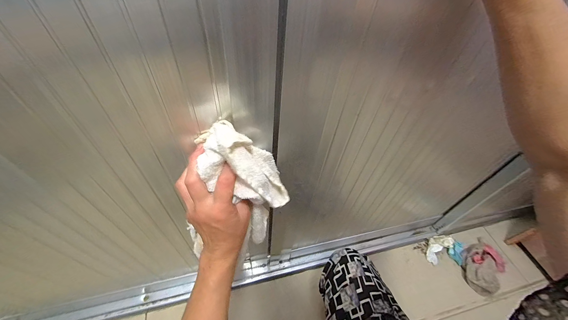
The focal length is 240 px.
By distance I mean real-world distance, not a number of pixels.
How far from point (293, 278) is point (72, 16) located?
78.4cm

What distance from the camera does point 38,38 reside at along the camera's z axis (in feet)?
0.62

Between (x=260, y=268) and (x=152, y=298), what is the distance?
0.32 metres

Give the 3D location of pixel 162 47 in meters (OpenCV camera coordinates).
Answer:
(-0.108, -0.101, 0.215)

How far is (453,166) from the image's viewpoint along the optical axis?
0.88 metres

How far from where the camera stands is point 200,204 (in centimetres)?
28.7

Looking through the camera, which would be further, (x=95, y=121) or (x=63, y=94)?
(x=95, y=121)

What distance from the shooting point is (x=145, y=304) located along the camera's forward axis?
0.69 metres

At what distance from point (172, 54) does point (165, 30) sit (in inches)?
0.84

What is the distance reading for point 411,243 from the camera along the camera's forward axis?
891mm

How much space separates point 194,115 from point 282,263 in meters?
0.64

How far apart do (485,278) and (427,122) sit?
0.70m

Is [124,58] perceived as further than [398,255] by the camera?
No

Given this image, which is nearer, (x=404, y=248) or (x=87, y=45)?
(x=87, y=45)

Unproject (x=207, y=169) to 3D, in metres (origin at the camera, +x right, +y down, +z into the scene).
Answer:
(-0.087, 0.011, 0.273)

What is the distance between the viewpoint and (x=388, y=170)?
50.8 cm

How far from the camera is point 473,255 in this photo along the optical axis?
2.719ft

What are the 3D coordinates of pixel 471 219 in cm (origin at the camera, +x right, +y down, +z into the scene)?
(72.1, 22.8, 92.4)

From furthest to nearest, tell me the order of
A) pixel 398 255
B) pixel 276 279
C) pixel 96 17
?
pixel 398 255 → pixel 276 279 → pixel 96 17

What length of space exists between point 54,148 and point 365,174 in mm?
477

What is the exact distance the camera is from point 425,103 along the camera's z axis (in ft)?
1.20

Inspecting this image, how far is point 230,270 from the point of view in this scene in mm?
307

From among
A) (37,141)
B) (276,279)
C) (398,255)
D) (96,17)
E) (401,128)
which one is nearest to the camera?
(96,17)
